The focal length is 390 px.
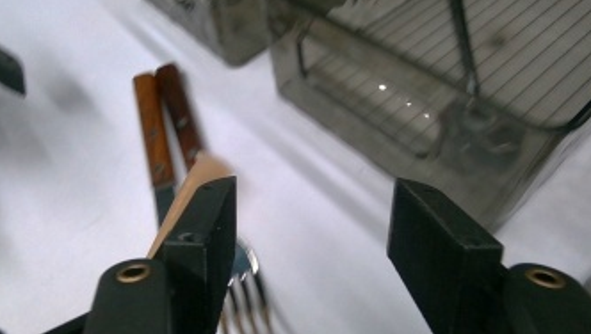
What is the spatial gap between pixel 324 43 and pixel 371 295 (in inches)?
4.46

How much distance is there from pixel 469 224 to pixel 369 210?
11.7 centimetres

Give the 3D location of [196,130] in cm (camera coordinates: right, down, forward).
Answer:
(-5.8, -2.1, 22.6)

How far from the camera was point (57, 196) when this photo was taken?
0.220 m

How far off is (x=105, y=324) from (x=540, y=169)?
0.468ft

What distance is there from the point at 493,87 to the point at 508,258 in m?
0.107

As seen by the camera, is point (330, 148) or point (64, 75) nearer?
point (330, 148)

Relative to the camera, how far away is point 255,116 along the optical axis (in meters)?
0.240

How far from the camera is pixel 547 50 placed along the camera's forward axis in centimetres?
24.6

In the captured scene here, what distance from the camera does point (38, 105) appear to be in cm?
27.0

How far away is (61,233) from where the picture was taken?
20.4 centimetres

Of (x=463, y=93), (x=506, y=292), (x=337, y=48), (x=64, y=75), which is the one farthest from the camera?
(x=64, y=75)

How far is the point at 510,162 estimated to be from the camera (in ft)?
0.449

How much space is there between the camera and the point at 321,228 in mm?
191

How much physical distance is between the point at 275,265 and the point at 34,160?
0.574 ft

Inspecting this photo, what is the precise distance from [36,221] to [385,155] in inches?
7.70

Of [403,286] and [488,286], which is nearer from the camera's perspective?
[488,286]

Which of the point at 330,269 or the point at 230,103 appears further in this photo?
the point at 230,103

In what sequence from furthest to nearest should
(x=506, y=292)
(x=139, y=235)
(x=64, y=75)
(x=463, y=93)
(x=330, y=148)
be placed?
(x=64, y=75) → (x=330, y=148) → (x=139, y=235) → (x=463, y=93) → (x=506, y=292)

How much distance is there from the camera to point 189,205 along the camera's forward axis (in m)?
0.084

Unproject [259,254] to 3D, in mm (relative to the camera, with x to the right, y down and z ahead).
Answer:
(-18, 43, 186)

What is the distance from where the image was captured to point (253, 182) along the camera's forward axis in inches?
8.30

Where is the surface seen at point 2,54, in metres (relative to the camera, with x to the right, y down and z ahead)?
(-0.168, -0.065, 0.213)
